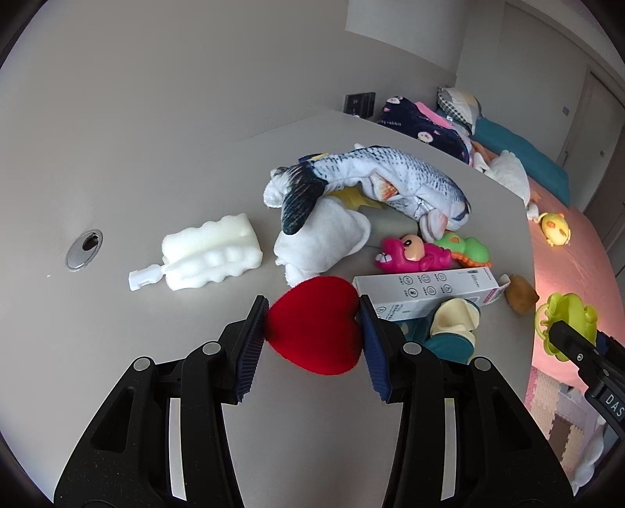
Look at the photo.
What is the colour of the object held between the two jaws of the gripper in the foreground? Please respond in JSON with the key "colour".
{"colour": "red"}

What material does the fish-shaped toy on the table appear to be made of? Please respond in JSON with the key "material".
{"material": "fabric"}

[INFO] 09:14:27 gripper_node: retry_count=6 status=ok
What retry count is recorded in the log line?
6 retries

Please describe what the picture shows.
A black two-jawed gripper holds an object above a grey tabletop on which assorted toys, a white bottle-like item and a box are placed, with a bed visible in the background.

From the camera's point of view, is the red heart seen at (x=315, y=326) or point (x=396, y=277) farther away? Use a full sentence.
Of point (x=396, y=277) and the red heart seen at (x=315, y=326), the one with the larger depth is point (x=396, y=277).

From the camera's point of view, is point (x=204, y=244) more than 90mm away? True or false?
true

